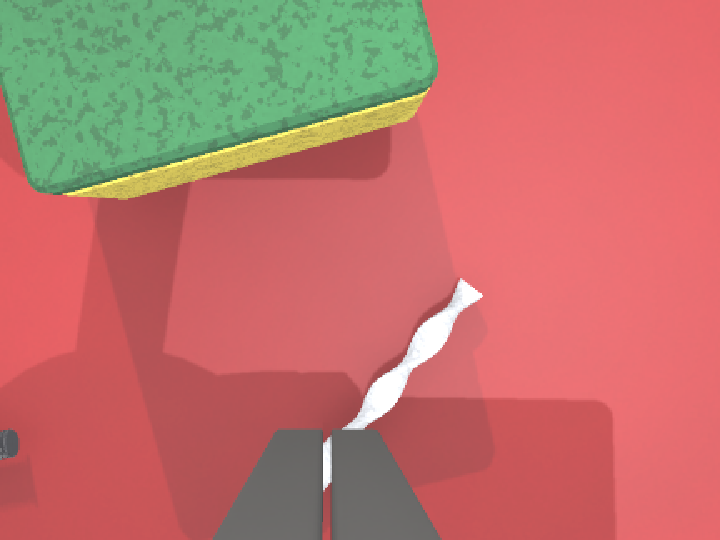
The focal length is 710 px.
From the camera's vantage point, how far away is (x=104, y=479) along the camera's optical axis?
5.07 inches

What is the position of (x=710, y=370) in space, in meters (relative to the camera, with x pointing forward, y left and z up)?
(0.128, -0.061, -0.017)

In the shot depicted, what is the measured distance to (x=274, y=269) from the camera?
126 millimetres

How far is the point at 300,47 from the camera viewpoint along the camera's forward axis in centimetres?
8.9

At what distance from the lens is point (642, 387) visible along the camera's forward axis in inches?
5.04

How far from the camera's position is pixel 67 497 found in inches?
5.08

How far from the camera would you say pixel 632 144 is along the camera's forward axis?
12.5 cm

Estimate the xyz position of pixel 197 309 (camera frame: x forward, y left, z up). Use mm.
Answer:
(126, 29, -7)

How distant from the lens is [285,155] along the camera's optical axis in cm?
12.4

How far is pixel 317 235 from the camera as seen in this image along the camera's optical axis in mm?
126

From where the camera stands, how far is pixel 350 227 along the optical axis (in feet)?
0.412

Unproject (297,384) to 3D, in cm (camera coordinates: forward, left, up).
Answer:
(12.8, 1.1, -2.0)
